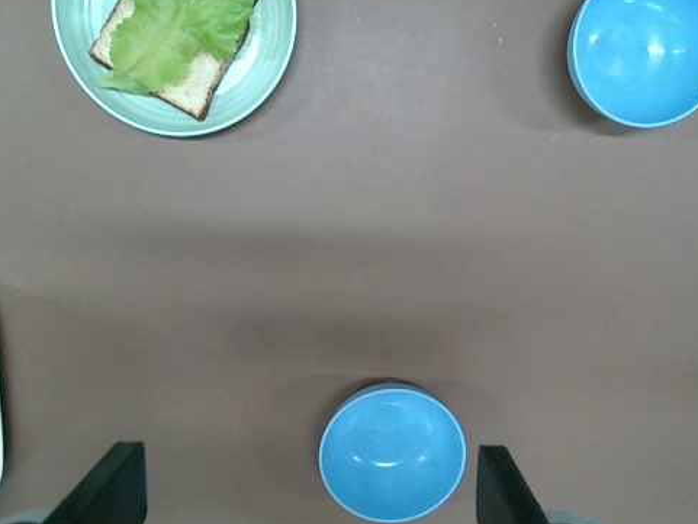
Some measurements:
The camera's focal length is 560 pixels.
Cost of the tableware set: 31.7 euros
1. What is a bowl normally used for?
Holding food such as soup
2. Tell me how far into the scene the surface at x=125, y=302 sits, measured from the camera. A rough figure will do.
53cm
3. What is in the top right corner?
It is a blue bowl.
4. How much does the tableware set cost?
The tableware set costs 31.7 euros.
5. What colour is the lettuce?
The lettuce is light green.
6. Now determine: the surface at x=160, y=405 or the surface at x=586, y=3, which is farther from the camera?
the surface at x=160, y=405
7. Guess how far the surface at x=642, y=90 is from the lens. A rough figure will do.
49cm
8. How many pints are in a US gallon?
There are 8 US pints in a US gallon.
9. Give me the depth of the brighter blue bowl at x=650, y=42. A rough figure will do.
49cm
